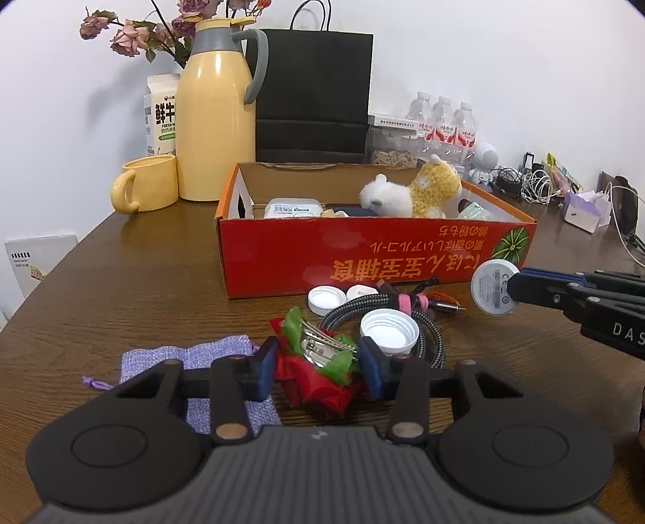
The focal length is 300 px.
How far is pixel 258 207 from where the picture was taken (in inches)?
16.83

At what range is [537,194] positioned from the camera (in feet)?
2.292

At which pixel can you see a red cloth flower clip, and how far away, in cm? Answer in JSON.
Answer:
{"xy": [319, 379], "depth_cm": 12.7}

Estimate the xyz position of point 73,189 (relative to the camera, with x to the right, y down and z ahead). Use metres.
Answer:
(-0.713, -0.231, 0.624)

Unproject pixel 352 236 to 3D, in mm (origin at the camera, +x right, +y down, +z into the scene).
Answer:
(24, -26, 230)

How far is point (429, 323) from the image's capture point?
20.6 cm

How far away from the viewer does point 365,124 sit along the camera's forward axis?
0.558 metres

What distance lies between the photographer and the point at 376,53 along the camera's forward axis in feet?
1.895

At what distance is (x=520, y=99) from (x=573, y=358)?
2.727 ft

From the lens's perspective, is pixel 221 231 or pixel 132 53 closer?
pixel 221 231

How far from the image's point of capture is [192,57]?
1.175 ft

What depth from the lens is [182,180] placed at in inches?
17.59

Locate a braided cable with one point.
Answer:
[427,335]

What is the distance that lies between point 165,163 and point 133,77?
388 millimetres

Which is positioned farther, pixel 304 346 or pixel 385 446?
pixel 304 346

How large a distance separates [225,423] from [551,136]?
112.1cm

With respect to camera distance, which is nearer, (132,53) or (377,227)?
(377,227)

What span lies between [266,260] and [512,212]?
0.294m

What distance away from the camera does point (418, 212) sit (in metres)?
0.374
